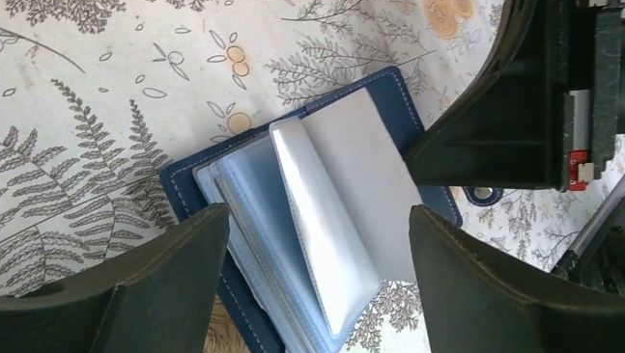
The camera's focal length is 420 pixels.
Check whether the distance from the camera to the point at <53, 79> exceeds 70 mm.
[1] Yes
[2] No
[1]
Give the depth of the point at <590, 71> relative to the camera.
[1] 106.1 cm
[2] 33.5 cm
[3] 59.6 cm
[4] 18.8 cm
[4]
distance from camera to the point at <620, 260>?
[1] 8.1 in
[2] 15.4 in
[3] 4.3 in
[2]
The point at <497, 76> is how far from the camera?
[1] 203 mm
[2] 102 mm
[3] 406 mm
[1]
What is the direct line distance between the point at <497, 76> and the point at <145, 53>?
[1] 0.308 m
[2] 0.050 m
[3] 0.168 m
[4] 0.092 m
[3]
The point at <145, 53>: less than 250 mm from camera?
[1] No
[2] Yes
[2]
